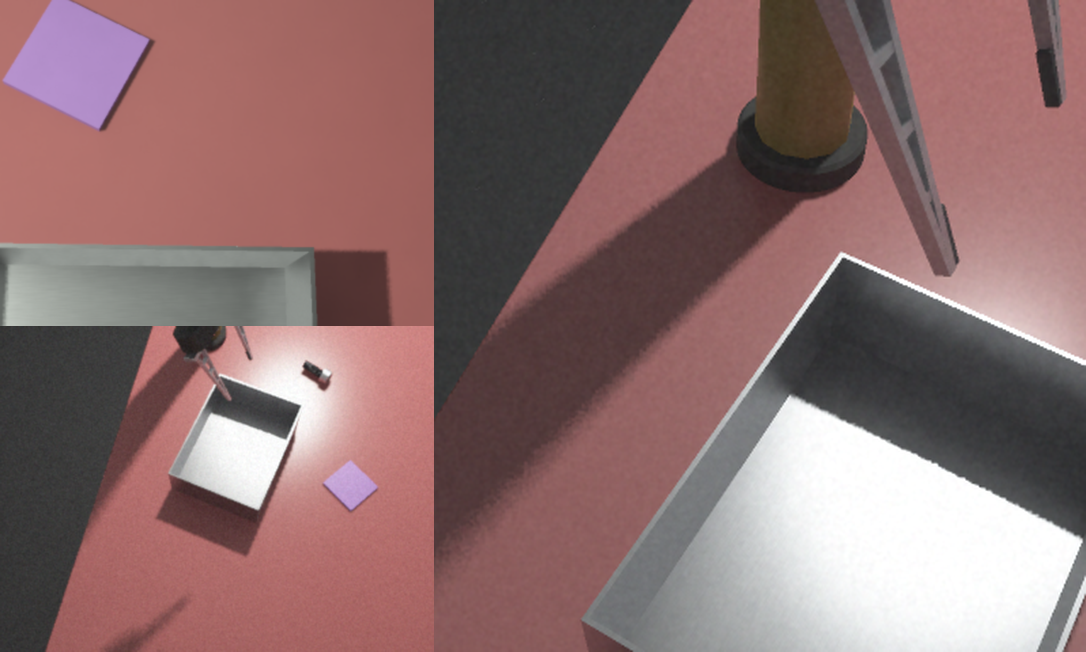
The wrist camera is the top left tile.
what is distance between the tile at pixel (x=76, y=62) and the spot at (x=54, y=150)
(Unit: millimeters) Roughly is fine. Answer in JSON. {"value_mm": 66}
What's the range from the camera to the spot at (x=56, y=150)? (Unit: millimeters) Roughly is fine. Answer in JSON. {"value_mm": 472}
Report the depth value at the spot at (x=200, y=36). (Unit: millimeters) Roughly is fine. Answer in JSON. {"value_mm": 508}
Find the depth of the tile at pixel (x=76, y=62). (Unit: millimeters) Roughly is fine. Answer in JSON. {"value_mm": 486}
How much is the distance from the spot at (x=75, y=85) to the spot at (x=372, y=312)? (Unit: millimeters) Roughly is fine. Answer in JSON. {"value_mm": 259}
Find the depth of the spot at (x=75, y=85). (Unit: millimeters) Roughly is fine. Answer in JSON. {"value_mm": 481}
